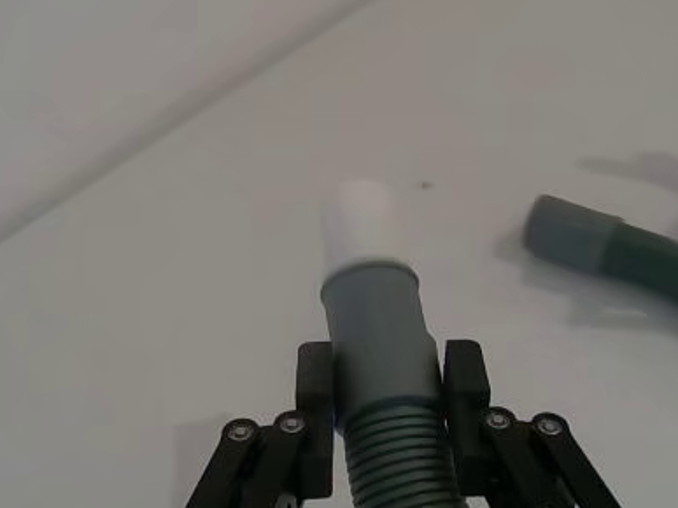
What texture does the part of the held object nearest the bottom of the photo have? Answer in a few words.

Ridged, with stacked rings

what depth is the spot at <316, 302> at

The spot at <316, 302> is at a depth of 307 mm.

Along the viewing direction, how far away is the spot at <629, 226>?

The spot at <629, 226> has a depth from the camera of 266 mm.

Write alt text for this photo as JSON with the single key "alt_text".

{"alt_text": "A black two-fingered gripper holds a grey tube-shaped object with a white tip above a pale surface, with a dark green and grey cylinder lying to the right."}

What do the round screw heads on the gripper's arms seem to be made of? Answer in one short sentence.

They seem to be made of metal.

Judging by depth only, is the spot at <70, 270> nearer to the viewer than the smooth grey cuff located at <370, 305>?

Nope.

